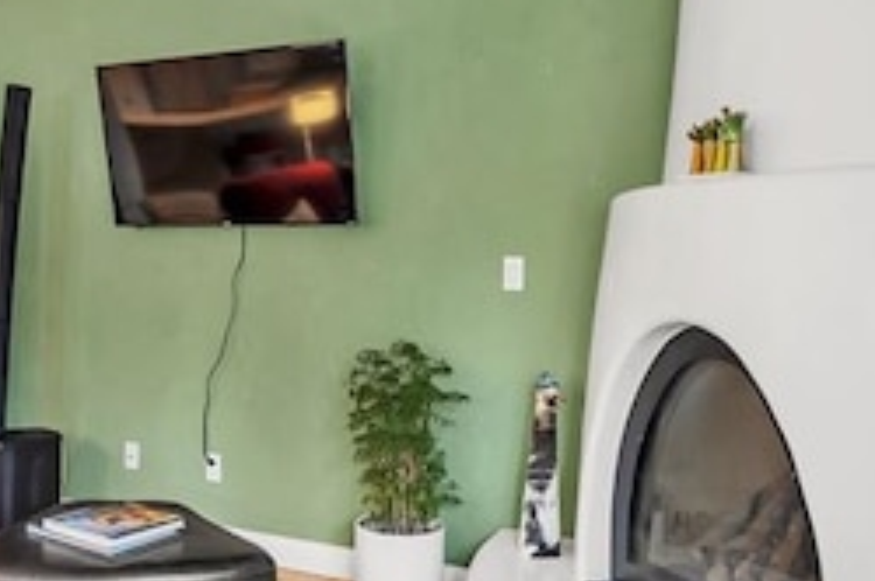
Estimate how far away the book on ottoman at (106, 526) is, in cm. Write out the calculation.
Edges: (28, 532), (186, 524)
Physical size ≈ 38.3 cm
Size in the image = √((186 − 28)² + (532 − 524)²) = 158 px
Focal length ≈ 980 px
Depth = focal length × physical size ÷ size in the image = 980 × 38.3 ÷ 158 = 237.6 cm
